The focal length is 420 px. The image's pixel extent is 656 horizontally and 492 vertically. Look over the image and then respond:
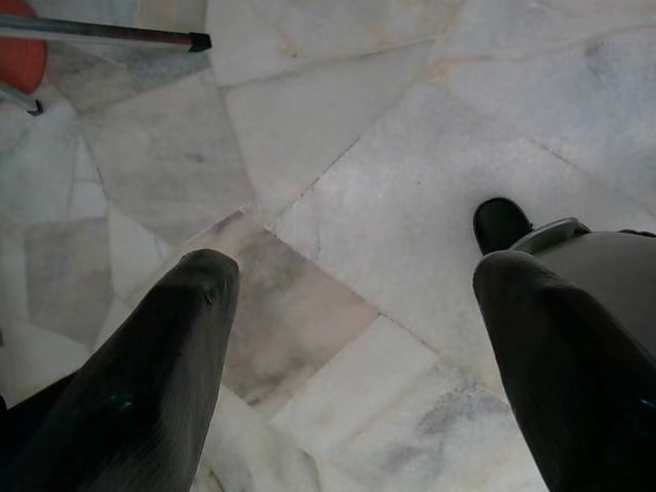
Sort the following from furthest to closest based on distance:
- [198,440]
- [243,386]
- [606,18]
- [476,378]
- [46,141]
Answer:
[46,141] > [243,386] > [476,378] > [606,18] > [198,440]

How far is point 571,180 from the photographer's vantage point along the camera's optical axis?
55.0 centimetres

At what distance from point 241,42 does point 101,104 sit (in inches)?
12.65

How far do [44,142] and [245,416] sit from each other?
693 mm

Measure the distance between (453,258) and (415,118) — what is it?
21.0 cm

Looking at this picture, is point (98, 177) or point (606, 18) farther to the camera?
point (98, 177)

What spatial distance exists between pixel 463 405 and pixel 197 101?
2.141ft

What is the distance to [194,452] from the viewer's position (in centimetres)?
7.2

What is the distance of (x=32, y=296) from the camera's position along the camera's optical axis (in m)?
0.94

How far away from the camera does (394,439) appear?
680 millimetres

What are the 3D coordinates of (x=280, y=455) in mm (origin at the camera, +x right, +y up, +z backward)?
(-100, -384, -761)

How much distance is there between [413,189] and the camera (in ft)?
1.99

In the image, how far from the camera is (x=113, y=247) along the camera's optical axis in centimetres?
82.6

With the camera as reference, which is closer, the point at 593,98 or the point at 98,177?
the point at 593,98

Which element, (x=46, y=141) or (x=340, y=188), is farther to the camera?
(x=46, y=141)

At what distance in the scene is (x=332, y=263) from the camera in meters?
0.66

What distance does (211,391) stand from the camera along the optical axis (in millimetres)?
81

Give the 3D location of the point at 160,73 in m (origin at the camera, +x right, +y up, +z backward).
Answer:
(-0.301, 0.301, -0.710)

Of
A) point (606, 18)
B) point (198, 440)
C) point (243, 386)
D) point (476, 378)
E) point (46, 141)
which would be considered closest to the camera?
point (198, 440)

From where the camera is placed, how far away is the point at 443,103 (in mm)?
578

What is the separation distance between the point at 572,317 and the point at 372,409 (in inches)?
26.21

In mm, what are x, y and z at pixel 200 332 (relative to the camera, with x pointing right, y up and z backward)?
(-23, -15, -70)

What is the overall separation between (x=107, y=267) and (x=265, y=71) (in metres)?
0.52
